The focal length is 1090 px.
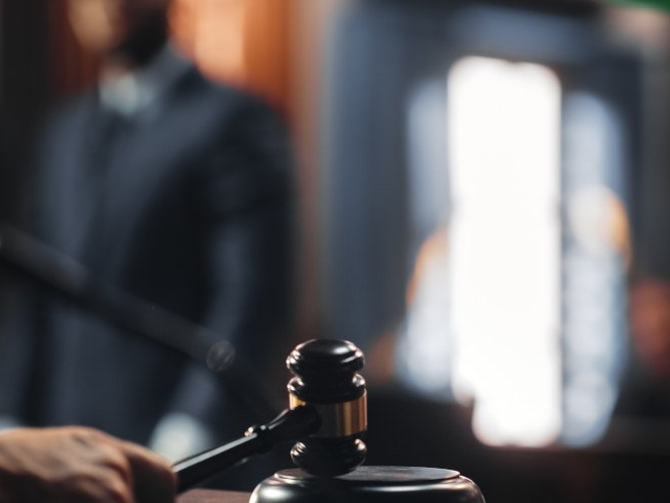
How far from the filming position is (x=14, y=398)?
93.9 inches

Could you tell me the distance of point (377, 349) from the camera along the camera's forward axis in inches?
199

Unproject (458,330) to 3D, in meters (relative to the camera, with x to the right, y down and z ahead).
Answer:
(0.62, 0.40, 5.55)

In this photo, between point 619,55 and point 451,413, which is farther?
point 619,55

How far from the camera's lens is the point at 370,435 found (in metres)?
0.90

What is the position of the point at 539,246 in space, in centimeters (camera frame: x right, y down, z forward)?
(110, -3, 599)

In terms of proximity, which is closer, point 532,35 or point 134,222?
point 134,222

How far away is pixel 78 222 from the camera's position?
7.70ft

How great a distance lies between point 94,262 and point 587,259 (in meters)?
4.34

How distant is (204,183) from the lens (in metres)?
2.25

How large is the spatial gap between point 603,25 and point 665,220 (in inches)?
47.6

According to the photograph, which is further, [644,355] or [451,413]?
[644,355]

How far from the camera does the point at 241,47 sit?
480 centimetres

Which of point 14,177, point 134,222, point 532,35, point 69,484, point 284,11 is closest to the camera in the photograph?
point 69,484

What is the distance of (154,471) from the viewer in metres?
0.74

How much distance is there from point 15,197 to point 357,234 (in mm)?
1629

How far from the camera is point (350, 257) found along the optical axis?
195 inches

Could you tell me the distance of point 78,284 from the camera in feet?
4.56

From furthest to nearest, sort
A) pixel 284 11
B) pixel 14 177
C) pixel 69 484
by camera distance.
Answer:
pixel 284 11
pixel 14 177
pixel 69 484

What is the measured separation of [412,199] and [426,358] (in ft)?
2.51

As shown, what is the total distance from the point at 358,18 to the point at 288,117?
1.89ft

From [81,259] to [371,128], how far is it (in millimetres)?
2874

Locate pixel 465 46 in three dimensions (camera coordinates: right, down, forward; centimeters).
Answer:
(65, -103, 554)
